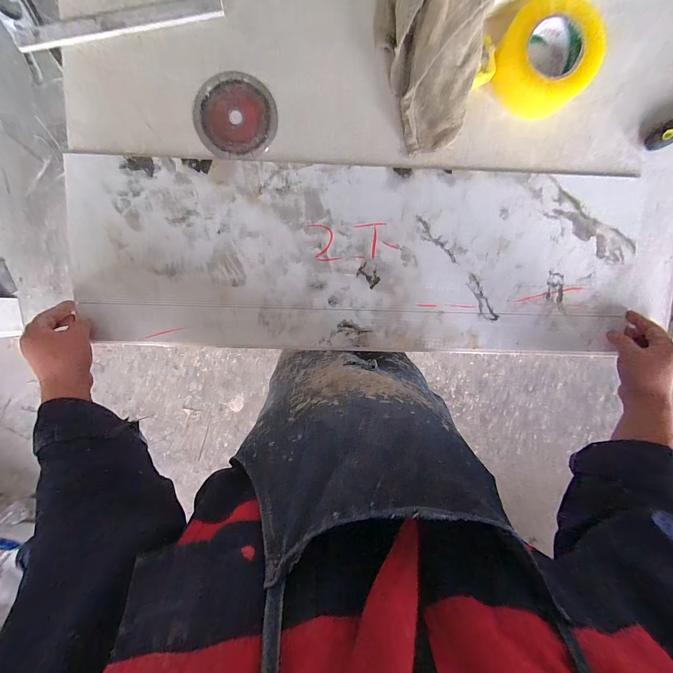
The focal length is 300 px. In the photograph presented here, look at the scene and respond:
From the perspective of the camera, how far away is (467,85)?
0.415 metres

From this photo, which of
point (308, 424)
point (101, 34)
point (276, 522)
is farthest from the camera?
point (101, 34)

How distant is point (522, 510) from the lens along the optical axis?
149.1 cm

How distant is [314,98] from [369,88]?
0.274 feet

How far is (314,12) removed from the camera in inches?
17.13

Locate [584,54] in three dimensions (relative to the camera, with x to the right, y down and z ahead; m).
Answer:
(0.343, -0.391, 0.414)

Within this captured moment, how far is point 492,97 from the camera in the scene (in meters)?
0.454

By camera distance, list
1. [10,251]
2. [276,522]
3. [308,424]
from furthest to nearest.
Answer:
1. [10,251]
2. [308,424]
3. [276,522]

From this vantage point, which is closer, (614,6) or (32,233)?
(614,6)

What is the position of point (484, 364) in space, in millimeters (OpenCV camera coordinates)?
(735, 139, 1479)

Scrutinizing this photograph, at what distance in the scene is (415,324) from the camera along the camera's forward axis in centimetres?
49.1

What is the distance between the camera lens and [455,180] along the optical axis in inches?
18.36

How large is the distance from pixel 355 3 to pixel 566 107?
34.9 cm

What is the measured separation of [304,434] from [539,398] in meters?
1.589

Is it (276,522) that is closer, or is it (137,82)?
(276,522)

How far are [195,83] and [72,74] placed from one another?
18.0 centimetres

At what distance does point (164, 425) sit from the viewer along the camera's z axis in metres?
1.465

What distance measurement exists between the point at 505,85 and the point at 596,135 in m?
0.172

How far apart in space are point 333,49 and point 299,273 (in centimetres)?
33.2

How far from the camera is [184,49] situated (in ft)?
1.412

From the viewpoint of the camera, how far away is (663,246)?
19.50 inches

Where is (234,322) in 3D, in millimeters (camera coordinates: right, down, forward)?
(-163, -23, 481)

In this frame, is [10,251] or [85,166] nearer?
[85,166]
